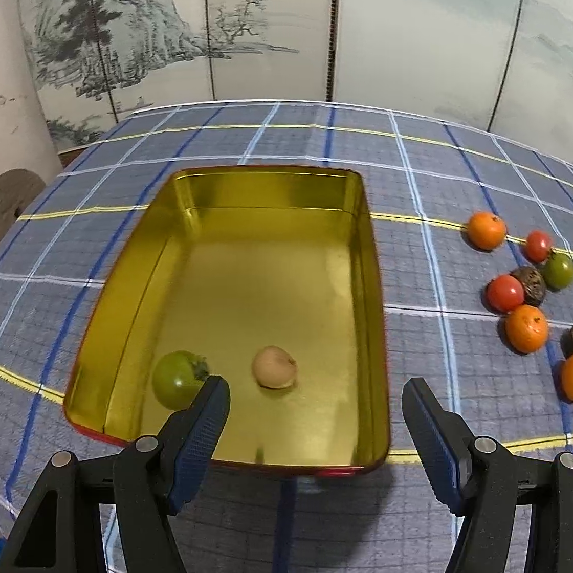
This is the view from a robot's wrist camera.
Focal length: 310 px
[INFO] width of the small brown fruit near (274, 368) in scene: 2.7 centimeters
[INFO] lens-to-gold tin tray near (237, 260) distance: 25.3 centimeters
[INFO] the small brown fruit near (274, 368) ↔ the green tomato near (180, 373) distance: 5.3 centimeters
